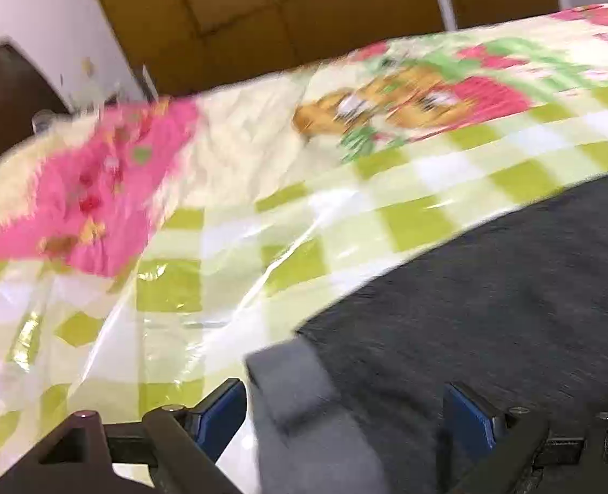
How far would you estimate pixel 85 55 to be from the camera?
1.515 m

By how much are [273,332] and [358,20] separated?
2.045 meters

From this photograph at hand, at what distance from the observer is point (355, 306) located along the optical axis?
26.6 cm

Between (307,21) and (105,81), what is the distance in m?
1.051

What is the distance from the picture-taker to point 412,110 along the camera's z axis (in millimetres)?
534

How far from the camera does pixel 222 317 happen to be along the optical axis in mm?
315

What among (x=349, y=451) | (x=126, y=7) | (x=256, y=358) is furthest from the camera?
(x=126, y=7)

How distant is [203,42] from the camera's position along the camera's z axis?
189.5cm

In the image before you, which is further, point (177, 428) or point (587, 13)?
point (587, 13)

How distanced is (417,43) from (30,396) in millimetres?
1061

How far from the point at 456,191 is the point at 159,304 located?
0.900 feet

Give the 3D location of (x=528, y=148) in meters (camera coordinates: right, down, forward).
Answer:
(0.227, -0.108, 0.359)

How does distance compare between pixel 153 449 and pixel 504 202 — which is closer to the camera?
pixel 153 449

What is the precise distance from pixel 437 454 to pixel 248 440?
0.380 ft

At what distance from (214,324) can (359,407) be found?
15.8cm

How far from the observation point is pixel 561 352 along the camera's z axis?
0.511 feet

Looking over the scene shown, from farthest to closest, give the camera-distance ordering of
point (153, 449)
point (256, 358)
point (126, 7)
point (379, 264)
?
point (126, 7), point (379, 264), point (256, 358), point (153, 449)

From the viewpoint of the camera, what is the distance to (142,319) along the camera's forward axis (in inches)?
11.59

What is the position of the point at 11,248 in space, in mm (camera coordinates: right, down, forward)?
(-406, -10, 446)

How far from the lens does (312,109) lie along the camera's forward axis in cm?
65.8

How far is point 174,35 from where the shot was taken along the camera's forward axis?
73.09 inches

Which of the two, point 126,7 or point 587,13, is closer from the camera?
point 587,13

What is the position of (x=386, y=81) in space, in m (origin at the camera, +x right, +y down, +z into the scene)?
(0.142, -0.301, 0.669)
